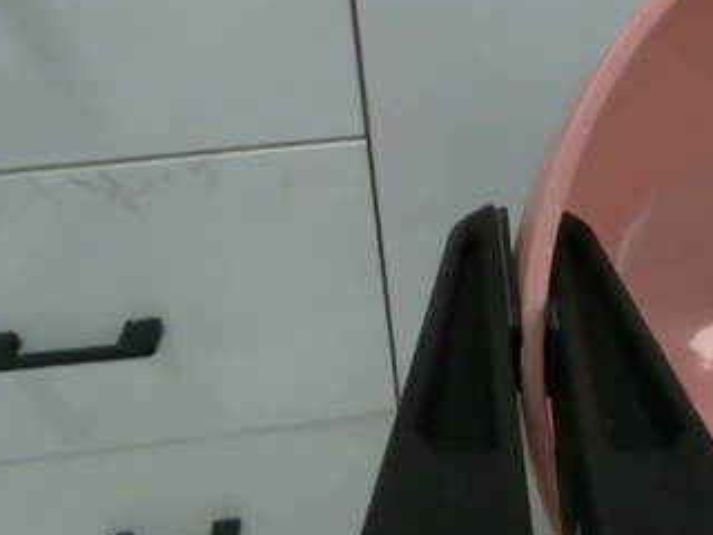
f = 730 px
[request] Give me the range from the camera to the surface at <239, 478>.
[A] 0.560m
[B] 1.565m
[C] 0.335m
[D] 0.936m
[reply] [A] 0.560m
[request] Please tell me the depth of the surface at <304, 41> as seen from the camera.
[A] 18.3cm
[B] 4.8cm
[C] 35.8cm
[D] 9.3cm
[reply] [C] 35.8cm
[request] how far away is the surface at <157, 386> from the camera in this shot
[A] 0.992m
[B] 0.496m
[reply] [B] 0.496m
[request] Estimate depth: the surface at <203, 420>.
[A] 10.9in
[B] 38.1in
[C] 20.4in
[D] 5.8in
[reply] [C] 20.4in
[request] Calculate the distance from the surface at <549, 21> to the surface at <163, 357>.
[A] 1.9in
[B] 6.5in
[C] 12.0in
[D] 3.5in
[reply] [C] 12.0in
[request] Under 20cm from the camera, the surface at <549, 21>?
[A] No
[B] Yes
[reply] [A] No
